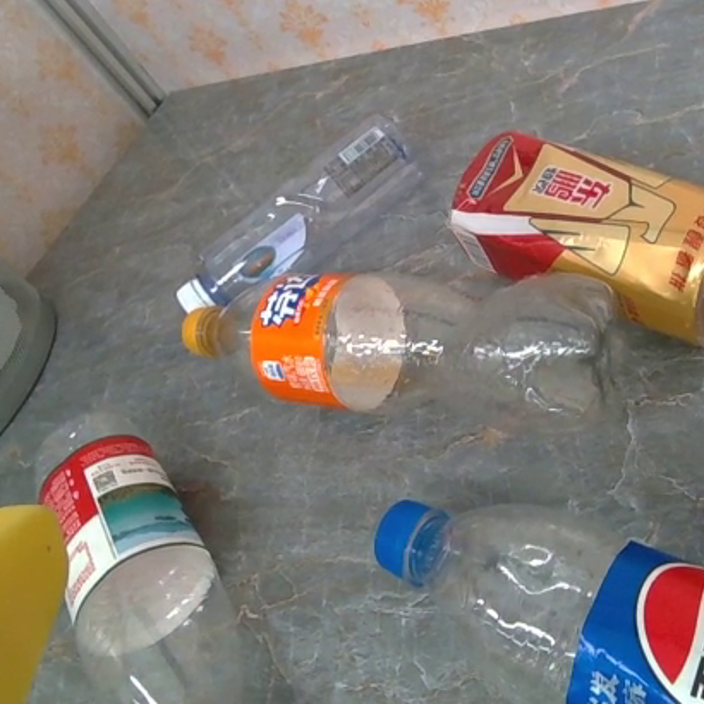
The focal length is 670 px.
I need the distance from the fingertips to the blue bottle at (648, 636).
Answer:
14.1 centimeters
